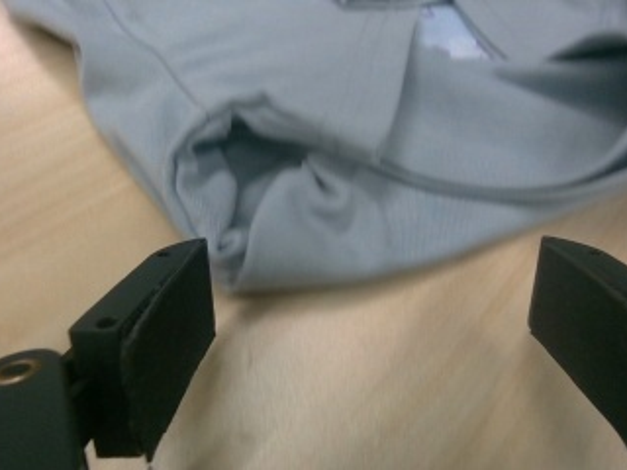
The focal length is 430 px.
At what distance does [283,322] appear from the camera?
0.366 ft

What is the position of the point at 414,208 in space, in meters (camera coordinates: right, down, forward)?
(0.027, -0.007, 0.111)

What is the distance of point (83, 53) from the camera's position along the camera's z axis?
165 millimetres

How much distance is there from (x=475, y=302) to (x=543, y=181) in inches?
1.51

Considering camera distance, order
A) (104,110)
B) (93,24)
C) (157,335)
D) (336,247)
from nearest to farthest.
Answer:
(157,335), (336,247), (104,110), (93,24)

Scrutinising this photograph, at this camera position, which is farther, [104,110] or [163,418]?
[104,110]

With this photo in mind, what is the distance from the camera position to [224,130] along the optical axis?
10.9 cm

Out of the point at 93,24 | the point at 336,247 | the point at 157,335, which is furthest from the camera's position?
the point at 93,24

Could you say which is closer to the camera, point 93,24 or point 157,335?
point 157,335

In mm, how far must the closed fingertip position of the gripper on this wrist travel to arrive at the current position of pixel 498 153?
49

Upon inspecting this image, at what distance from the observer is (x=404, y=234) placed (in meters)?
0.11

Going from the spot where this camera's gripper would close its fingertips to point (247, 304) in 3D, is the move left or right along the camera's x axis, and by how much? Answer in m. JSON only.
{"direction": "left", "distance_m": 0.031}

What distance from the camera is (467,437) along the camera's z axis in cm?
9.5

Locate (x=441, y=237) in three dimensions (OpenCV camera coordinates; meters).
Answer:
(0.033, 0.001, 0.107)

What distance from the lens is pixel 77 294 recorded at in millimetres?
116

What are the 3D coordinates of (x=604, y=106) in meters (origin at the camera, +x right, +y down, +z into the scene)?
(0.091, -0.040, 0.128)

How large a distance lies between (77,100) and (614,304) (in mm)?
186

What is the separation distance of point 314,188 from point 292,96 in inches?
1.14

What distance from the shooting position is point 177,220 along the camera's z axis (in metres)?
0.10

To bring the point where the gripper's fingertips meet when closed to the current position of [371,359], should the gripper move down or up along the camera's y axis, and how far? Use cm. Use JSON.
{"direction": "down", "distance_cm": 2.5}

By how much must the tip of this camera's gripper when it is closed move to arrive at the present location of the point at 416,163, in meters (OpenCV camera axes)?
(0.013, -0.026, 0.003)

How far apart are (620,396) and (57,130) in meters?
0.18

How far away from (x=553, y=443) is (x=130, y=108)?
152 mm

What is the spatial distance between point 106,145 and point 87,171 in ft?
0.04

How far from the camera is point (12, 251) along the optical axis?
4.91 inches

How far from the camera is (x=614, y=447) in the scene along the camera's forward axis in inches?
3.66

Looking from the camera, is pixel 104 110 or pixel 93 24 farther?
pixel 93 24
